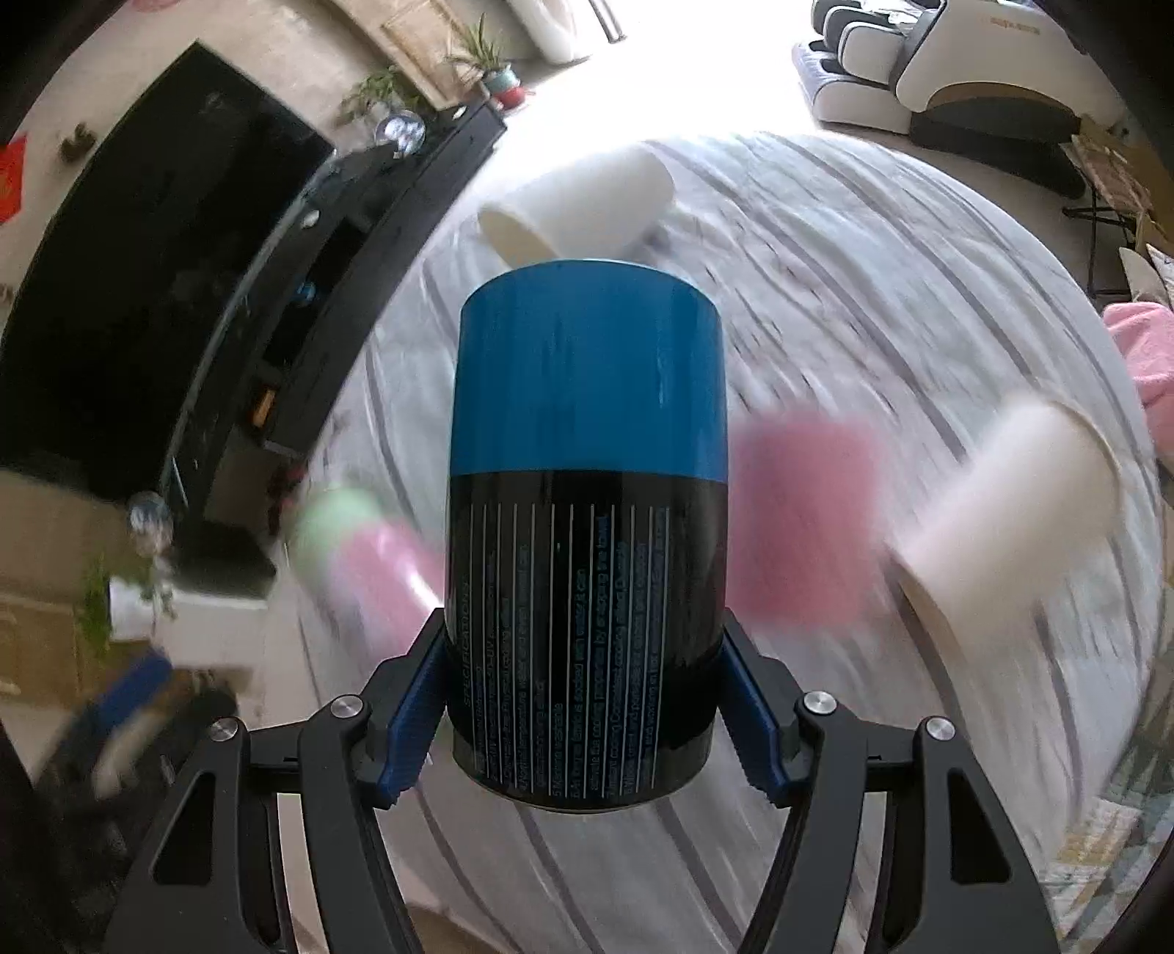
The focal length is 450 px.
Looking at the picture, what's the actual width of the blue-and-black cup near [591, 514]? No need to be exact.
Somewhere near 6 centimeters.
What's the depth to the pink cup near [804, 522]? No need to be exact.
About 13 centimeters from the camera.
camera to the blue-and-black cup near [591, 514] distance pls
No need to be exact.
About 8 centimeters from the camera.
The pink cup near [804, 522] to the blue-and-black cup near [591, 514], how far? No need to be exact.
Straight line: 8 centimeters.
